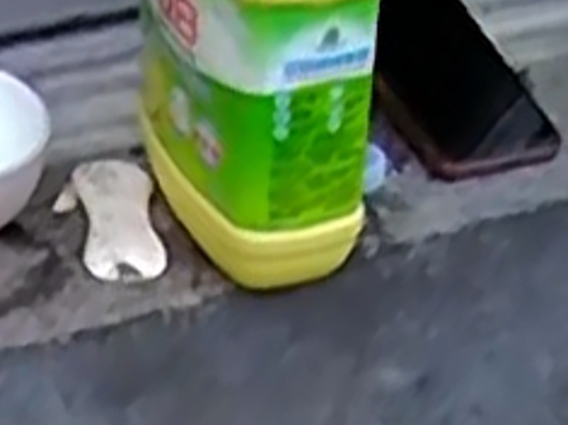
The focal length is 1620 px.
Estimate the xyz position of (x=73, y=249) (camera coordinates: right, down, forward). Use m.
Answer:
(-0.098, 0.017, 0.755)

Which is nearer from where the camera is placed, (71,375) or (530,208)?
(71,375)

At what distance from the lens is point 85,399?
0.725m

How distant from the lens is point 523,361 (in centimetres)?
85.2

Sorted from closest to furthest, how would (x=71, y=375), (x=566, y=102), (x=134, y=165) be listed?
1. (x=71, y=375)
2. (x=134, y=165)
3. (x=566, y=102)

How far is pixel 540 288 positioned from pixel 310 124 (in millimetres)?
216

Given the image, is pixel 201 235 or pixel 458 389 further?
pixel 458 389

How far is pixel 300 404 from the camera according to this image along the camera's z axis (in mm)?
794

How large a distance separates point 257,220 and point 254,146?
38 mm

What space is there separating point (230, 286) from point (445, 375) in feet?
0.482

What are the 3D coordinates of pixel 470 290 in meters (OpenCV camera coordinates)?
(0.094, 0.040, 0.813)

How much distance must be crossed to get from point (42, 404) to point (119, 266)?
73 millimetres

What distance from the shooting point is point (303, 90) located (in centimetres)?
66.8

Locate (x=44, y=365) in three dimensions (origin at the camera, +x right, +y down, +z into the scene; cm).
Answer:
(-10.4, 6.7, 70.4)

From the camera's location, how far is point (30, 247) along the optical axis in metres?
0.759

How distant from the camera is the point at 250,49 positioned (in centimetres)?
66.2

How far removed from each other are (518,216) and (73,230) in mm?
220

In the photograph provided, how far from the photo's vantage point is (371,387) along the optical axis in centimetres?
80.9

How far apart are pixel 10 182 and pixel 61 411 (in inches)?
4.15

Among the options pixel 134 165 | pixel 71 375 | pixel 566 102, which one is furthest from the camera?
pixel 566 102

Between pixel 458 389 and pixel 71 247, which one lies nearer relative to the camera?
pixel 71 247

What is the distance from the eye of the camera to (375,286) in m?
0.780

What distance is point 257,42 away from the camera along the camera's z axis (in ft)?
2.158
